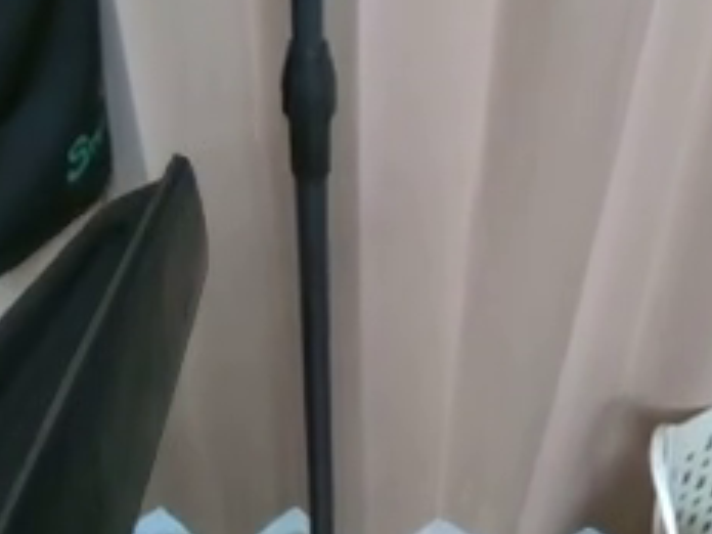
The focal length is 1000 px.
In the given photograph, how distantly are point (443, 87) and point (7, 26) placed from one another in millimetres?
342

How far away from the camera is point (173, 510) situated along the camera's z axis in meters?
1.265

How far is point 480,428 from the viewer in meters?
1.147

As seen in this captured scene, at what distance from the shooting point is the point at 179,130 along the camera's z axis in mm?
899

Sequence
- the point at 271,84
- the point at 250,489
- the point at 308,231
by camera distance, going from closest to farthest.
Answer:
the point at 308,231 < the point at 271,84 < the point at 250,489

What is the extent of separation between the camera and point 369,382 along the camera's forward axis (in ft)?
3.457

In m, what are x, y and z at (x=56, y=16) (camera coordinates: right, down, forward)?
(-0.219, -0.187, 0.771)

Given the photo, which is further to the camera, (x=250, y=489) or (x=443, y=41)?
(x=250, y=489)

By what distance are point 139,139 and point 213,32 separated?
0.121 meters

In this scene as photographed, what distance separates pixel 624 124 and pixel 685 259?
0.182m

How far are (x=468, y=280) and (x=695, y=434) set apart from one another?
12.10 inches

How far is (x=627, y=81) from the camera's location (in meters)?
0.804

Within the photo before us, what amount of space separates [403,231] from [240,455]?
1.289 feet

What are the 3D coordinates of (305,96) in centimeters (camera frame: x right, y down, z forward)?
(-2.9, -10.5, 61.9)

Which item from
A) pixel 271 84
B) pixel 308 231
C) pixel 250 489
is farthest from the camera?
pixel 250 489

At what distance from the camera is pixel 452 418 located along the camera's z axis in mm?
1157

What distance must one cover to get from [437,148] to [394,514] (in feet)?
1.730

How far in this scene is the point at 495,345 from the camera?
1.055 m

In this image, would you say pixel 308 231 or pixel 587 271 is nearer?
pixel 308 231

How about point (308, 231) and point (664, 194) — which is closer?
point (308, 231)

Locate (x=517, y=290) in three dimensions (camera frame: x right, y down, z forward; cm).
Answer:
(16.5, 2.3, 99.2)

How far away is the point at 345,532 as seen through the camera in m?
1.233

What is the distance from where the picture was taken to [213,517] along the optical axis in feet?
4.068
